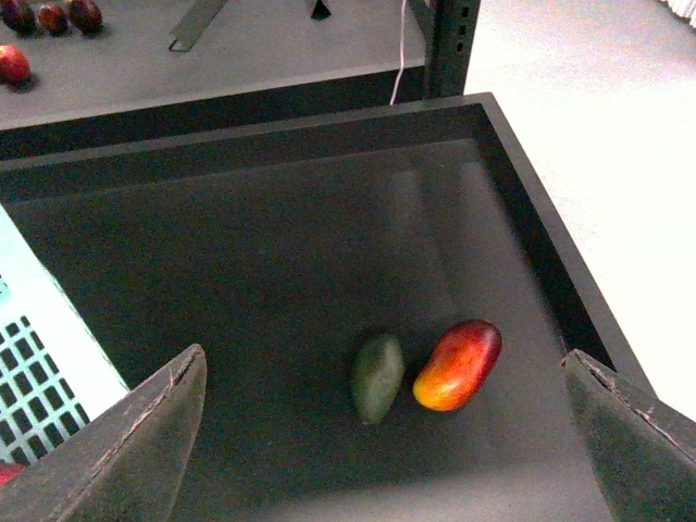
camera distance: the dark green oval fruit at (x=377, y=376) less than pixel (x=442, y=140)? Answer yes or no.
Yes

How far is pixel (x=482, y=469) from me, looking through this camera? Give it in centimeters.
42.1 centimeters

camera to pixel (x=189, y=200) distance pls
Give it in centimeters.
69.1 centimeters

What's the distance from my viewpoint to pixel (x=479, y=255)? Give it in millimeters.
594 millimeters

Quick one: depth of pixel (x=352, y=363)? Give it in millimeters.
497 millimeters

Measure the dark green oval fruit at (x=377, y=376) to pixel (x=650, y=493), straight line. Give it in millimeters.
373 millimeters

